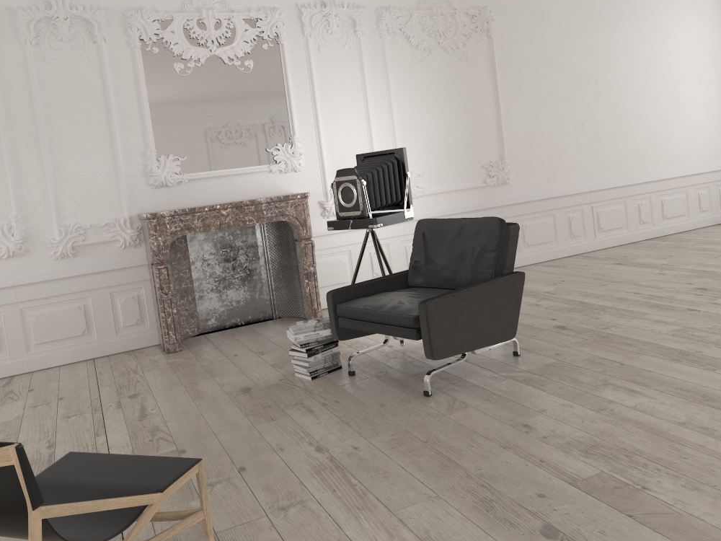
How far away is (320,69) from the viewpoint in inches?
254

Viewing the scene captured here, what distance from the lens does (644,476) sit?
2678 mm

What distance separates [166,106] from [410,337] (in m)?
3.53

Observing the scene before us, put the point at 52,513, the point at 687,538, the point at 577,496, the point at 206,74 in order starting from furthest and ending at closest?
the point at 206,74 → the point at 577,496 → the point at 687,538 → the point at 52,513

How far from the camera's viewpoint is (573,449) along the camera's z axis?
2978 mm

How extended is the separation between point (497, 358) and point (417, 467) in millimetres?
1597

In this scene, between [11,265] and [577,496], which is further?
[11,265]

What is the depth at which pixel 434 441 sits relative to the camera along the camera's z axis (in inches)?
128

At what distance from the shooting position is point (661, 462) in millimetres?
2767

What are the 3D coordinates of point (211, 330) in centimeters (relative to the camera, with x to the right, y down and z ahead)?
(-147, 58, 635)

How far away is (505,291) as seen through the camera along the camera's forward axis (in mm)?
4121

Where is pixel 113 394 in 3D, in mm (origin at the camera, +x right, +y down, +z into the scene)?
(-1786, 889, 4687)

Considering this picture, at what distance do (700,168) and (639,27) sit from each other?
7.19 feet

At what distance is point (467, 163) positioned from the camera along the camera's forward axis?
7305mm

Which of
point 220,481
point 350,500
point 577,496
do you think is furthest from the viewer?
point 220,481

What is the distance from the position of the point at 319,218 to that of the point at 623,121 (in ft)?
14.6

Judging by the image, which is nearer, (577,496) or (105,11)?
(577,496)

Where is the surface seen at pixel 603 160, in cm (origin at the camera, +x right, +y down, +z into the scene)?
(313, -142, 816)

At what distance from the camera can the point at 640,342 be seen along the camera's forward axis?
171 inches

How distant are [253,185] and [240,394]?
2590mm

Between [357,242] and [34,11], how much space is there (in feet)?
12.1

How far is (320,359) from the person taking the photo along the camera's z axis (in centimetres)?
449
